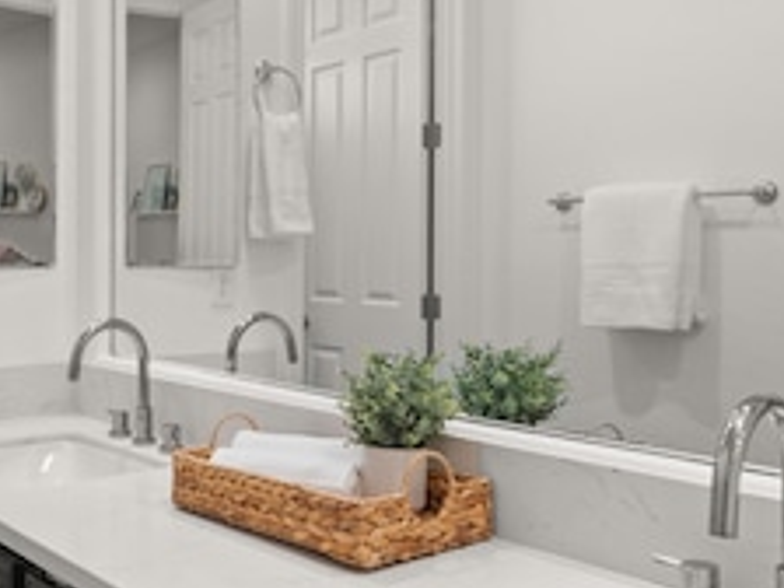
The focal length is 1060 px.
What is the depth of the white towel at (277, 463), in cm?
159.2
